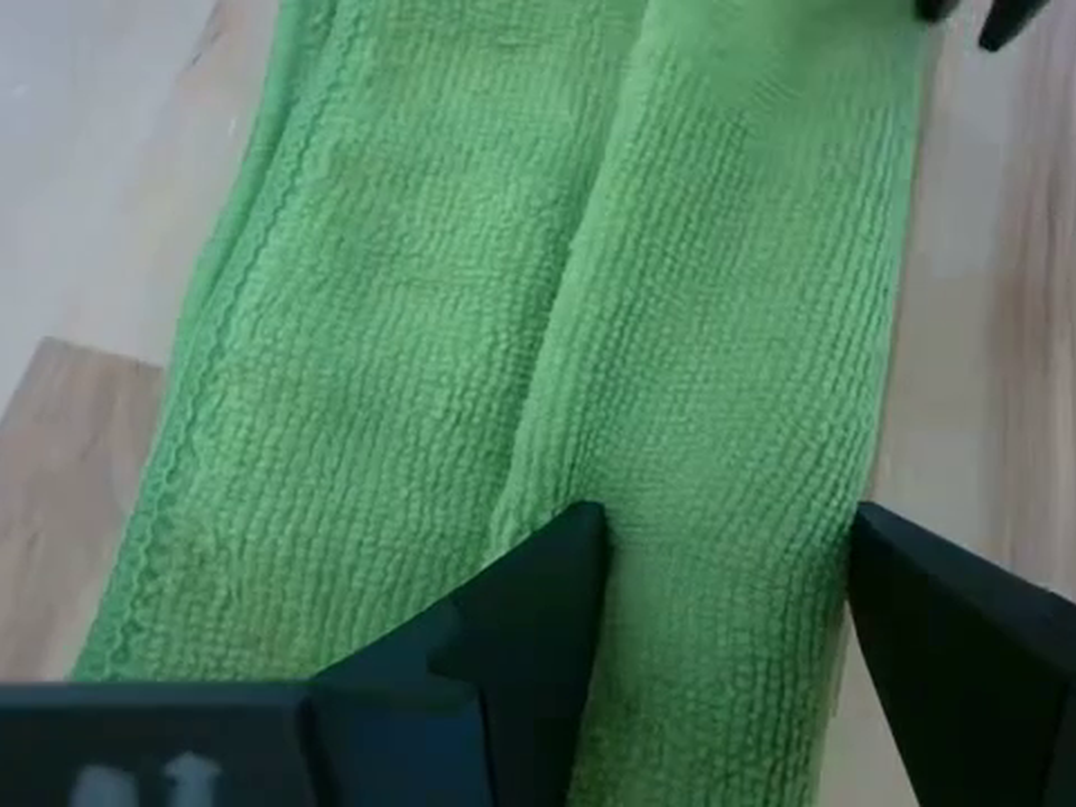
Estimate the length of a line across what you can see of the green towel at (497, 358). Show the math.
Real size ≈ 10.2 cm
Edge pixels: (187, 304), (875, 425)
Size in the image = √((875 - 187)² + (425 - 304)²) = 699 px
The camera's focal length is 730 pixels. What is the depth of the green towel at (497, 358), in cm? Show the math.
Depth = focal length × real size / size in the image = 730 × 10.2 / 699 = 10.7 cm
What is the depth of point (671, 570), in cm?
10.2
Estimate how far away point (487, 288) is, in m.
0.11
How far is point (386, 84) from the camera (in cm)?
12.0
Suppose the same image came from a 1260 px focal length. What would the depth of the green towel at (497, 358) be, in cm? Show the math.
Depth = focal length × real size / size in the image = 1260 × 10.2 / 699 = 18.4 cm
